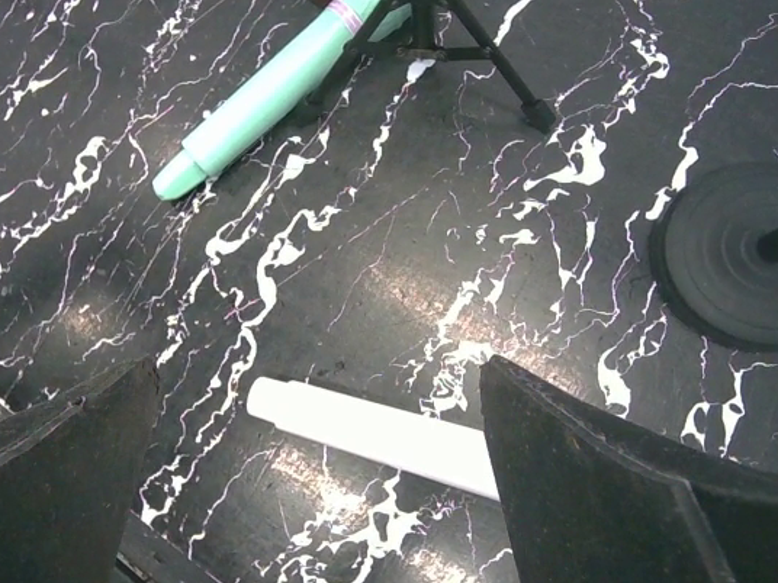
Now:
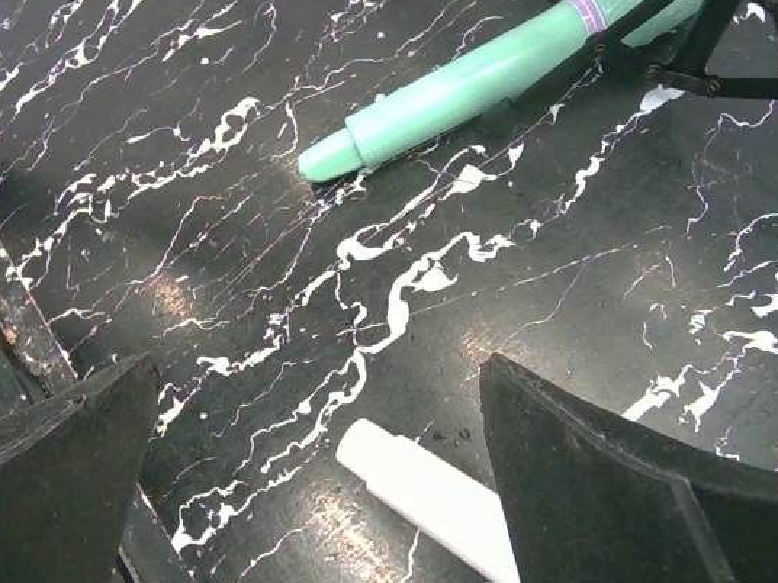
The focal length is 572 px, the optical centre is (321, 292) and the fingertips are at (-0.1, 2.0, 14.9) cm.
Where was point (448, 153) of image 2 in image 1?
[273, 149]
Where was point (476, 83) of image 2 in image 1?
[278, 90]
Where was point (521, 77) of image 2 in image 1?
[311, 78]
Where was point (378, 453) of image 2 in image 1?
[280, 399]
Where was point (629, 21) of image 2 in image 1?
[366, 29]
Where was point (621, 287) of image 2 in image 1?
[424, 223]
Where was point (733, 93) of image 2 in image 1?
[463, 58]
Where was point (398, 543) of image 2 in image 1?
[313, 460]
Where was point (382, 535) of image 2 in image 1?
[300, 459]
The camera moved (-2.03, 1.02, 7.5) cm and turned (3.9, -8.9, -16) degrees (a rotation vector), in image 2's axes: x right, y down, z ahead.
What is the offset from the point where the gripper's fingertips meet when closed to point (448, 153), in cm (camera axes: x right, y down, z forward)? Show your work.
In image 1: (273, 149)
Lens distortion: small
Without the rotation = (273, 149) rotated by (-3.9, 8.9, 16) degrees = (396, 194)
Parallax in x = 396 - 448 = -52 px
Pixels from centre = 396 - 321 = 75 px
Depth = (focal length · move right - pixels from centre · move ahead) / parallax = (572 · (-2.03) - 75 · 7.5) / (-52) = (-1161.16 - 562.5) / (-52) = -1723.66 / (-52) = 33.1 cm
Right of the camera = (x - centre x) · depth / focal length = (448 - 321) · 33.1 / 572 = 7.3 cm
Down from the camera = (y - centre y) · depth / focal length = (153 - 292) · 33.1 / 572 = -8.0 cm
From the fingertips = (right, down, depth) - fingertips = (7.3, -8.0, 33.1) - (-0.1, 2.0, 14.9) = (7.4, -10.0, 18.2) cm
Between the fingers? no
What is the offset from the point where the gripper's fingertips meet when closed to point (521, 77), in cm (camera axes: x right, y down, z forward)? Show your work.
In image 1: (311, 78)
Lens distortion: small
Without the rotation = (311, 78) rotated by (-3.9, 8.9, 16) degrees = (452, 135)
Parallax in x = 452 - 521 = -69 px
Pixels from centre = 452 - 321 = 131 px
Depth = (focal length · move right - pixels from centre · move ahead) / parallax = (572 · (-2.03) - 131 · 7.5) / (-69) = (-1161.16 - 982.5) / (-69) = -2143.66 / (-69) = 31.1 cm
Right of the camera ≈ 11.0 cm
Down from the camera ≈ -11.8 cm
From the fingertips = (right, down, depth) - fingertips = (11.0, -11.8, 31.1) - (-0.1, 2.0, 14.9) = (11.1, -13.8, 16.2) cm
Between the fingers? no
